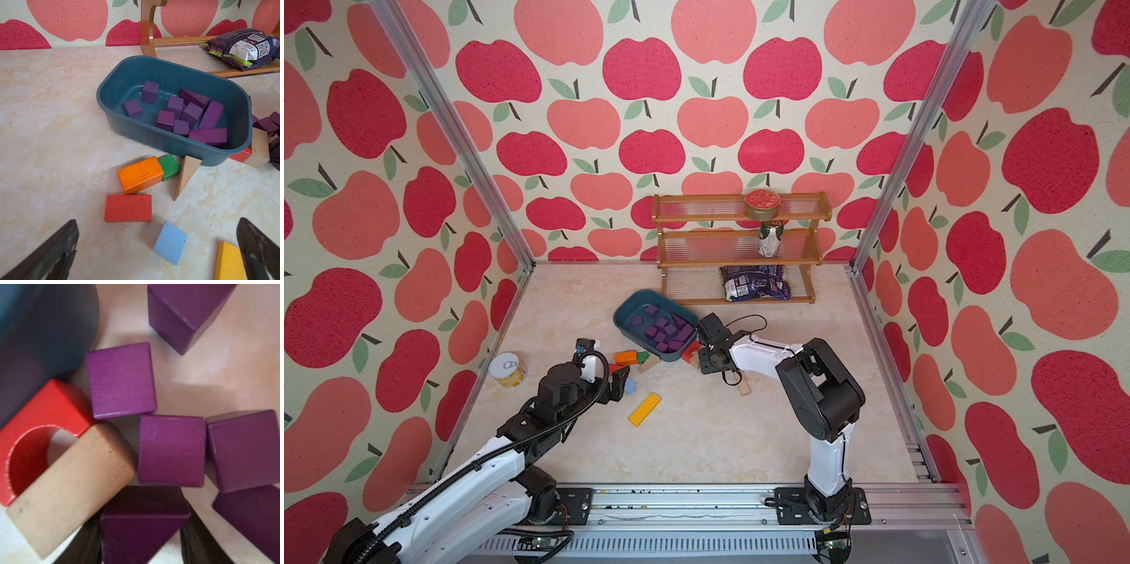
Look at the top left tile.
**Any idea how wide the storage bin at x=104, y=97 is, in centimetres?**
15.6 cm

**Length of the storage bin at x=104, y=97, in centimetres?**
23.4 cm

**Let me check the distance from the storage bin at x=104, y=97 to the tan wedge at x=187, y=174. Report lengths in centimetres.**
17.4 cm

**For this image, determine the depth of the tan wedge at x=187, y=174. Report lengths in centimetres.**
22.0 cm

